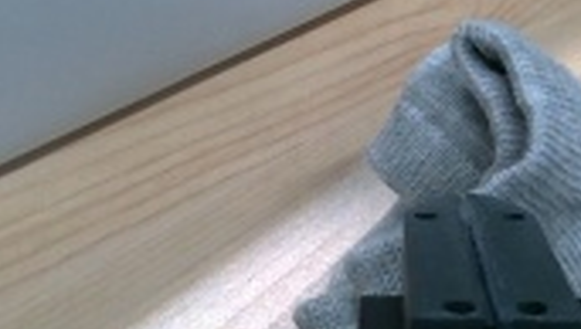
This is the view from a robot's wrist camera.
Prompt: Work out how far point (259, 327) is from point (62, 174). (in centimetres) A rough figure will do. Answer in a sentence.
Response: The straight-line distance between point (259, 327) and point (62, 174) is 5 centimetres.

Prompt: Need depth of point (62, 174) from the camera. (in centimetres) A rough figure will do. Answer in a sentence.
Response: Point (62, 174) has a depth from the camera of 15 centimetres.

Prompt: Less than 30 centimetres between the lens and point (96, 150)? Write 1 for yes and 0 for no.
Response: 1

